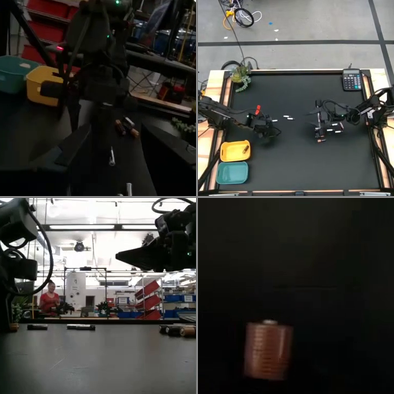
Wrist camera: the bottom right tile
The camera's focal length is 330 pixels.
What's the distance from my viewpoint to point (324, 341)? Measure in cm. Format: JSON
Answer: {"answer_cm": 11.5}
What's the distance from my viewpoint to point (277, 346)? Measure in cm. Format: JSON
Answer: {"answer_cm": 9.8}
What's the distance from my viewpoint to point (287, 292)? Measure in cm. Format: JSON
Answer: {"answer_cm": 11.3}
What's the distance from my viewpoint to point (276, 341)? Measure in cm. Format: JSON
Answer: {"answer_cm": 9.8}
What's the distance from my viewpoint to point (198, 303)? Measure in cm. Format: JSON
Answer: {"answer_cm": 10.6}
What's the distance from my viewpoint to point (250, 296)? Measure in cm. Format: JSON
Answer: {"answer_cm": 11.0}
